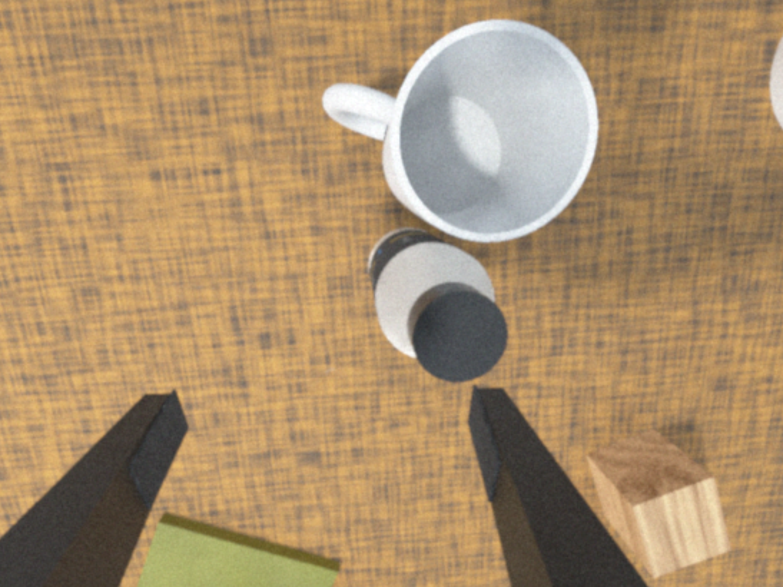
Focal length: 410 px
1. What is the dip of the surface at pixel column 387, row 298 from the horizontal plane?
Approximately 67°
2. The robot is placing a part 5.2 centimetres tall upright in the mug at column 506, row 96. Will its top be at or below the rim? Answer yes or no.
Yes
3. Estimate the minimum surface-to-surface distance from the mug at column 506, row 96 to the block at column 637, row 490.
Approximately 18.6 centimetres
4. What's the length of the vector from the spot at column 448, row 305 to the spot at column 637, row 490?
Approximately 21.4 centimetres
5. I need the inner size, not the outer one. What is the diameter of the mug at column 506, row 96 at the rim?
Approximately 7.1 centimetres
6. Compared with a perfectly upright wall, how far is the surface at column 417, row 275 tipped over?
Approximately 23°
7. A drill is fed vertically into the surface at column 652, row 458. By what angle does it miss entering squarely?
Approximately 90°
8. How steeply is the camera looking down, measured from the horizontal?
Approximately 75°
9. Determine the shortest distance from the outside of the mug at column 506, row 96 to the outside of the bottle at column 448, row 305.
Approximately 0.5 centimetres
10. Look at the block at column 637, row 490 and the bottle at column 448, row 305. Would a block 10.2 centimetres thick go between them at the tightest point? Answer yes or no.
Yes
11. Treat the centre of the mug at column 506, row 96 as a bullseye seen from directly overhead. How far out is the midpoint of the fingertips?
Approximately 9.1 centimetres
